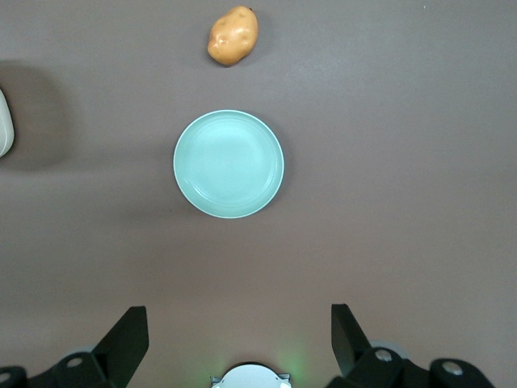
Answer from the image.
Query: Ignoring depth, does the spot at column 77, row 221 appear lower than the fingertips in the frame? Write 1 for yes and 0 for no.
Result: 0.
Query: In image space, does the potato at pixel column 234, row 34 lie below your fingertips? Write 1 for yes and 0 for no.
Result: 0.
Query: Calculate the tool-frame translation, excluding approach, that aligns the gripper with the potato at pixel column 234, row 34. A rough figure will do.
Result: Left 3 centimetres; up 26 centimetres.
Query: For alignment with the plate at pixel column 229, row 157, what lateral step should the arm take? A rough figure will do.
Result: Left 5 centimetres.
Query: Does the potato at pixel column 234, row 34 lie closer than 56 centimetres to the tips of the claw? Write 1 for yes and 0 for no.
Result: 1
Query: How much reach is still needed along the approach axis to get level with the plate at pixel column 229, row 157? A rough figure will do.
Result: 43 centimetres.
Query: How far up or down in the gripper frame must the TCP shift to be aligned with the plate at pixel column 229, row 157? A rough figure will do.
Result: Up 7 centimetres.
